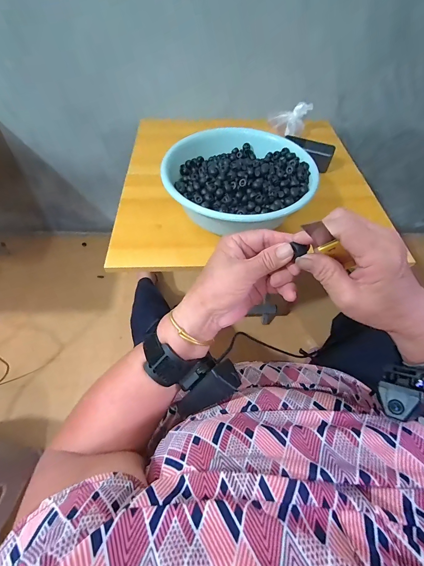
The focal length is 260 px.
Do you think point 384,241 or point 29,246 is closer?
point 384,241

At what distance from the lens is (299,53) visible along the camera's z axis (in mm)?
644

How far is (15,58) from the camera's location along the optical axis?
647mm

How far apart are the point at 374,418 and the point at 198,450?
157 mm

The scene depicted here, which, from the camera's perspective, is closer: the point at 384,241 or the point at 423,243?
the point at 384,241

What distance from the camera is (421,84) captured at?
672mm

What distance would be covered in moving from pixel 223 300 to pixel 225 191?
29.1 cm

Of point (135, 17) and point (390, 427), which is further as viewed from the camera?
point (135, 17)

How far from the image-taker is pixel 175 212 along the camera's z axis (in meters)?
0.552

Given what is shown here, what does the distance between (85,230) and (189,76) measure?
0.733 meters

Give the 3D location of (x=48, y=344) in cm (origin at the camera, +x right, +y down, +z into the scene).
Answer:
(-54.9, 20.5, 88.4)

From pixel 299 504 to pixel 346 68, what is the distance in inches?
35.47

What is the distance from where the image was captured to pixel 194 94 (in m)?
0.769

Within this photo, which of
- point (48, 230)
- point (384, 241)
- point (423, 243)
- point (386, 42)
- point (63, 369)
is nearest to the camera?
point (384, 241)

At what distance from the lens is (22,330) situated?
35.89 inches

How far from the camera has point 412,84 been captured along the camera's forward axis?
680 mm

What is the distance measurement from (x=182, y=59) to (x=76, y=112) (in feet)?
1.087

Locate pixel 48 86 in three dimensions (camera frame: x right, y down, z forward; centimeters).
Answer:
(-43.1, -51.8, 69.3)

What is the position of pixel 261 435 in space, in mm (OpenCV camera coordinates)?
(39, 121, 209)

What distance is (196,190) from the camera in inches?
18.59

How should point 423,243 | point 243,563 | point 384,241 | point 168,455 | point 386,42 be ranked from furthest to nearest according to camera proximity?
point 423,243, point 386,42, point 168,455, point 384,241, point 243,563

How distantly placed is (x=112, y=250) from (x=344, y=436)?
451mm

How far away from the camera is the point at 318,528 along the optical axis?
0.146m
